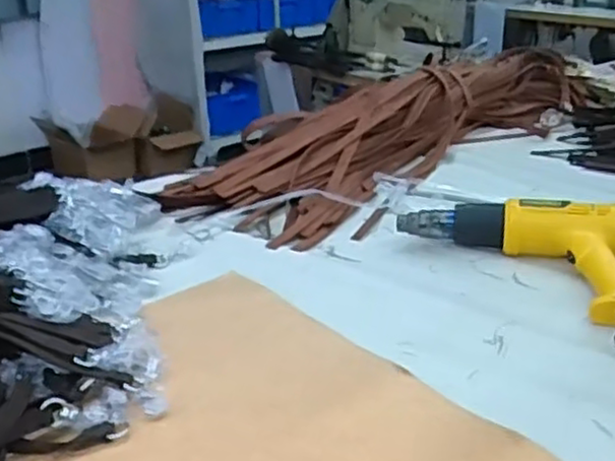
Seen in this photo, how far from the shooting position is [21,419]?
593mm

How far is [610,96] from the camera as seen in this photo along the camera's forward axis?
144.8 cm

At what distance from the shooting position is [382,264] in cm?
88.6

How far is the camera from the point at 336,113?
119.6cm

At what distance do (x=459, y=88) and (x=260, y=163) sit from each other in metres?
0.44

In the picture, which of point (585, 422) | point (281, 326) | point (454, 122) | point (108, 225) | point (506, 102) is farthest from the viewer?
point (506, 102)

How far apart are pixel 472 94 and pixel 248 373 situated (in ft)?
2.77

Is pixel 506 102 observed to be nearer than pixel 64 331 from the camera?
No

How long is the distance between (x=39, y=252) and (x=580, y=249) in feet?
1.96

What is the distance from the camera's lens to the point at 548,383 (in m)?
0.65

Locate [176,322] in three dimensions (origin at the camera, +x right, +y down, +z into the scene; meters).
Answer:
(-0.137, 0.097, 0.771)

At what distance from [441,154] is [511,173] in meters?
0.12

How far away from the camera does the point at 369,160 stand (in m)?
1.14

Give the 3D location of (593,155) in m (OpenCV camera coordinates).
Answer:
(0.478, -0.125, 1.199)

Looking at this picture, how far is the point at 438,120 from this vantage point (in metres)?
1.25

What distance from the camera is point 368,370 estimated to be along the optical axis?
0.69 m

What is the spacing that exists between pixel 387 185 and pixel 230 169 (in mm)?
242

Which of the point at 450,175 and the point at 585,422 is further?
the point at 450,175

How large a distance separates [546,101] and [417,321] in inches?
33.14

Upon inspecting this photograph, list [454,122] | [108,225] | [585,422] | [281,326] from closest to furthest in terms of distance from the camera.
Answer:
[585,422]
[281,326]
[108,225]
[454,122]

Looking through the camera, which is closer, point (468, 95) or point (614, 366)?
point (614, 366)

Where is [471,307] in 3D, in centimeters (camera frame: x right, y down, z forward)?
(17.7, 8.3, 78.1)

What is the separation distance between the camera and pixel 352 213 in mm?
1022
